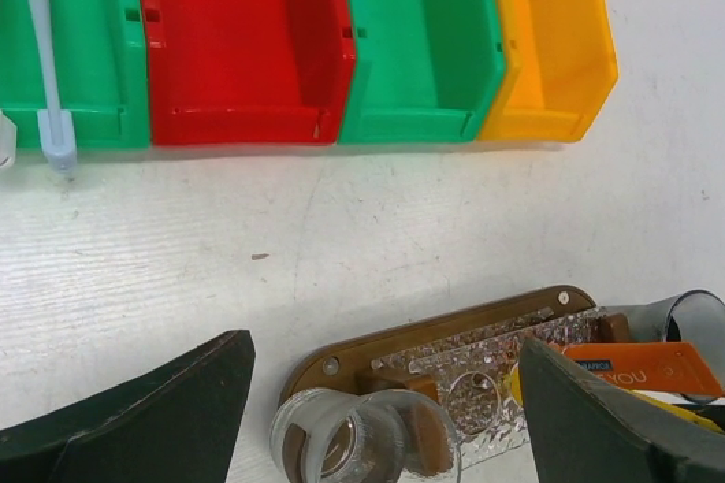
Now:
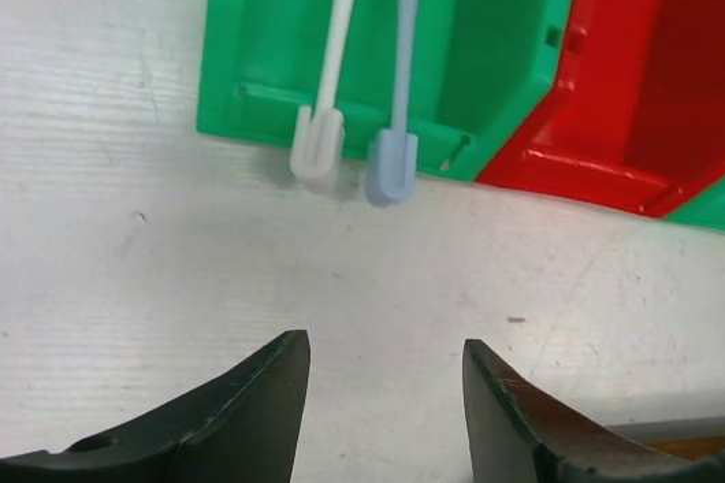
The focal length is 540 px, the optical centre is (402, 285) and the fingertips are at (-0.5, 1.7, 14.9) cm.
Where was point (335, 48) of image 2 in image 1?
out of view
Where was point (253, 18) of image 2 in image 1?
out of view
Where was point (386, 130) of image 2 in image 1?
[41, 110]
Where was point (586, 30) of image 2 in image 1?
[156, 4]
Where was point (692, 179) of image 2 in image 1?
[330, 101]
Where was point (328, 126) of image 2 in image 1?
out of view
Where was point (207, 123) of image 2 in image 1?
out of view
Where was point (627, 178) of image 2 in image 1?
[274, 113]
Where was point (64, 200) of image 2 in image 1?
out of view
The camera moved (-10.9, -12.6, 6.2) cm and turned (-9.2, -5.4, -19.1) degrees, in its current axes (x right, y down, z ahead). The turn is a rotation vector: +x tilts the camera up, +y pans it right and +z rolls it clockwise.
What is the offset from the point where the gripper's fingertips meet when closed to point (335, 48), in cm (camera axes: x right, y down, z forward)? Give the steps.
In image 1: out of view, so can't triangulate
Estimated depth ≈ 20.0 cm
Right of the camera = (x - centre x) × depth / focal length = (335 - 402) × 20.0 / 540 = -2.5 cm
Down from the camera = (y - centre y) × depth / focal length = (48 - 285) × 20.0 / 540 = -8.8 cm
Offset = (right, down, depth) - fingertips = (-2.5, -8.8, 20.0) - (-0.5, 1.7, 14.9) = (-2.0, -10.5, 5.1) cm
If I closed now, would that point be between the fingertips? no
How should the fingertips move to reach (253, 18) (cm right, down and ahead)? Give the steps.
In image 1: out of view, so can't triangulate
Estimated depth ≈ 22.4 cm
Right of the camera = (x - centre x) × depth / focal length = (253 - 402) × 22.4 / 540 = -6.2 cm
Down from the camera = (y - centre y) × depth / focal length = (18 - 285) × 22.4 / 540 = -11.1 cm
Offset = (right, down, depth) - fingertips = (-6.2, -11.1, 22.4) - (-0.5, 1.7, 14.9) = (-5.7, -12.8, 7.5) cm
If I closed now, would that point be between the fingertips? no
